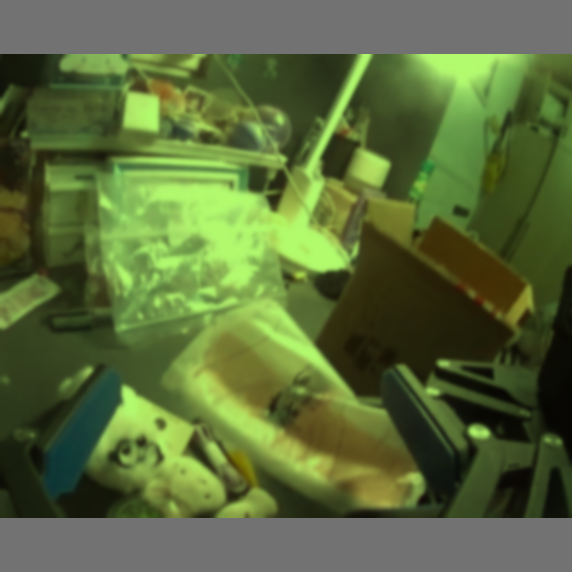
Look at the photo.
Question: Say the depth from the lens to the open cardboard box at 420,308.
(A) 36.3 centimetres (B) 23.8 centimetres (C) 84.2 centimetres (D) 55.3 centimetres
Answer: (B)

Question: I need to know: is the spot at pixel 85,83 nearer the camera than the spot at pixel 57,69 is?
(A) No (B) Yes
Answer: (A)

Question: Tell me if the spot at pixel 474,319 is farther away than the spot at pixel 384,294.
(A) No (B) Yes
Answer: (A)

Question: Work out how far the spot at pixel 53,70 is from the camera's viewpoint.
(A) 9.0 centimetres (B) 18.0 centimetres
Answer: (B)

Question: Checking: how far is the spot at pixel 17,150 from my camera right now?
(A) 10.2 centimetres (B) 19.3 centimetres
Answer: (B)

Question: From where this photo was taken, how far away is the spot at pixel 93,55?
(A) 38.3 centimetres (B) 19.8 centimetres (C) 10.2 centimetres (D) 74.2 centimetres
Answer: (B)

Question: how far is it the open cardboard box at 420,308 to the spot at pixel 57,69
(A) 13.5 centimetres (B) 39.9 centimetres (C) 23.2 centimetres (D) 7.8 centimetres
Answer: (B)

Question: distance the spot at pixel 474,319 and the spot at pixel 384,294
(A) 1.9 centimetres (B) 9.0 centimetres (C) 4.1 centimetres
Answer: (B)

